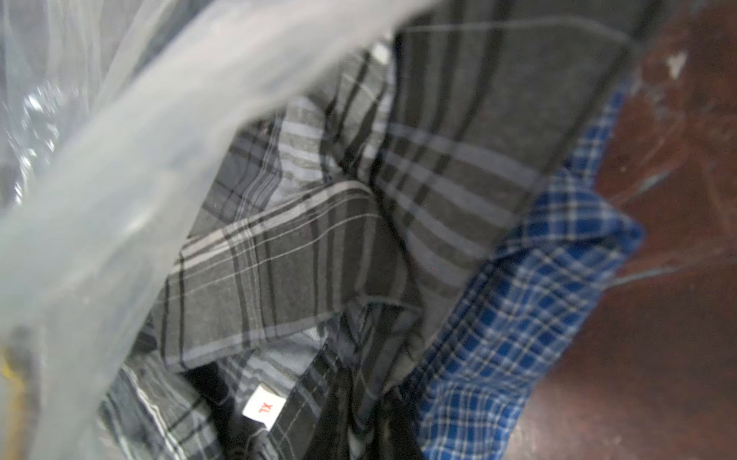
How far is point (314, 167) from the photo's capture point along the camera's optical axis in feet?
0.354

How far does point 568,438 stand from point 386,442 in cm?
8.4

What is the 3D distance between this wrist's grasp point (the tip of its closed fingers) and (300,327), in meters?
0.033

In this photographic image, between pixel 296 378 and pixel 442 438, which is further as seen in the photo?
pixel 296 378

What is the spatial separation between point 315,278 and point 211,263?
0.051m

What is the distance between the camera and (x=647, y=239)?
8.5 cm

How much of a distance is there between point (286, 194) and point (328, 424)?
8.2cm

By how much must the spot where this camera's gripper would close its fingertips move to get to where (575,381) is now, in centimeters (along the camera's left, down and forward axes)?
(-7.8, 0.1, 0.0)

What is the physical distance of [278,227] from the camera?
110mm

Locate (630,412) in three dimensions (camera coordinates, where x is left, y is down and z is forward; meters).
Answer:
(-0.092, 0.058, 0.089)

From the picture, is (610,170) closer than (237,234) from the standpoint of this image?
Yes

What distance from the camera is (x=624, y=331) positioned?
0.290 feet

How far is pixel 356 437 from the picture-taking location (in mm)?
75

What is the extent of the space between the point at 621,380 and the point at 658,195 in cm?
5.9

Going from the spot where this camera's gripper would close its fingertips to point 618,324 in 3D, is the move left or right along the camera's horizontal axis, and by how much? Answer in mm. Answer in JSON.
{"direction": "right", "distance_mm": 88}

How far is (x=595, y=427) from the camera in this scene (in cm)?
9.3

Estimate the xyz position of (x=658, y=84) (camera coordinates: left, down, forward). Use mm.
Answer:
(-92, -43, 80)

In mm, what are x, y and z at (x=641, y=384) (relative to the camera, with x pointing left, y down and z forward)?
(-95, 49, 87)

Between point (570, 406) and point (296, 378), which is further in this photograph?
point (296, 378)

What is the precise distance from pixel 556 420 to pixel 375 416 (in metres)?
0.076

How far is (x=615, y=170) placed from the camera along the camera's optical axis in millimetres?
87

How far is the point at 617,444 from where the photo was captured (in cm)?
9.0

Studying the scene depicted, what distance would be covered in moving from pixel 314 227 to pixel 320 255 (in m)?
0.011

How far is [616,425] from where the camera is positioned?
0.297 feet
